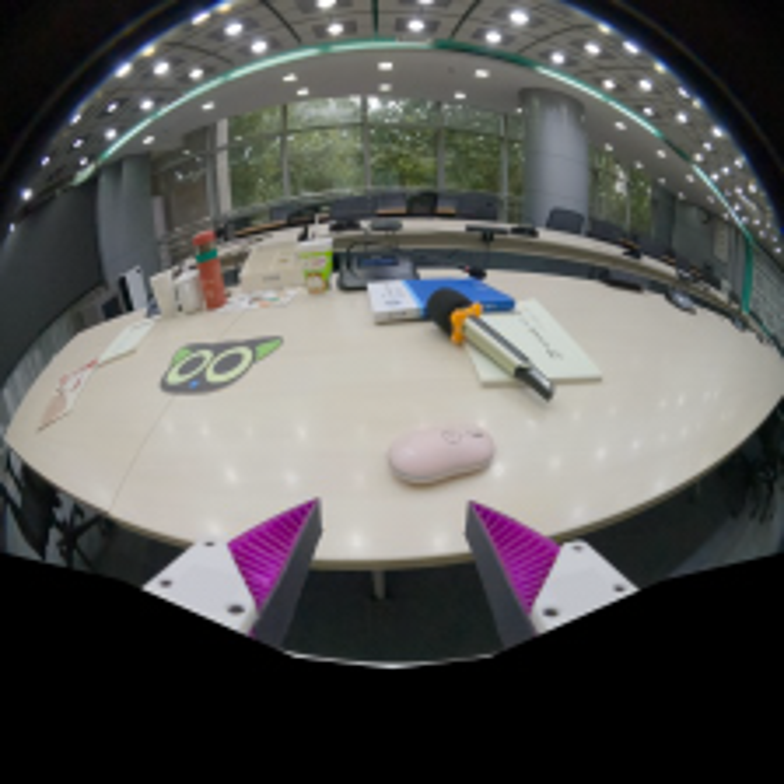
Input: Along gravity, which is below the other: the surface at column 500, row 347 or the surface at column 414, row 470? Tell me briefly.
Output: It's the surface at column 414, row 470.
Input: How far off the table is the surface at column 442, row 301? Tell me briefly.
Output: Its height is 64 millimeters.
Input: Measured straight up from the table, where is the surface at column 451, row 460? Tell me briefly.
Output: It's 23 millimeters up.
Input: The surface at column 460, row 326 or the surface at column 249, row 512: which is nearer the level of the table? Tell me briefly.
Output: It's the surface at column 249, row 512.
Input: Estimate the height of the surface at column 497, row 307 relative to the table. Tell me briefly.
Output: Its height is 22 millimeters.
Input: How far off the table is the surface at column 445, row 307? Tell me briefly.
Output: It's 59 millimeters up.
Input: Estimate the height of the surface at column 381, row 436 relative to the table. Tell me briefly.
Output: It's 0 millimeters up.
